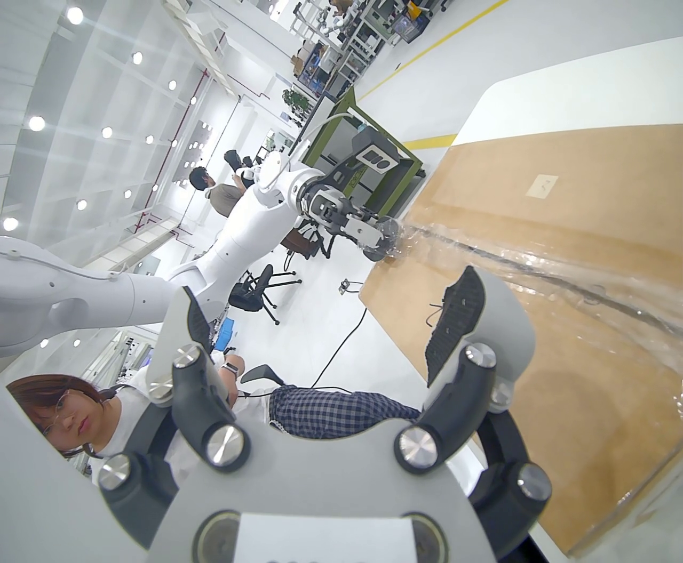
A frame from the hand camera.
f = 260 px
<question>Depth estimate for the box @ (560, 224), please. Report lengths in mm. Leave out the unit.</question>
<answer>174</answer>
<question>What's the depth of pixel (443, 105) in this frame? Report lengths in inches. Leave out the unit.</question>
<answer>74.8</answer>
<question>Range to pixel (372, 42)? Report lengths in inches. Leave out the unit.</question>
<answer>154.9</answer>
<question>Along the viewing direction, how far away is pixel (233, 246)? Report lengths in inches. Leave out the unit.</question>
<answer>18.5</answer>
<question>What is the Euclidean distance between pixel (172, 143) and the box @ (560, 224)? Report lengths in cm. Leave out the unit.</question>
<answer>673.8</answer>
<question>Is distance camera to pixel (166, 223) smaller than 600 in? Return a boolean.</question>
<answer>True</answer>
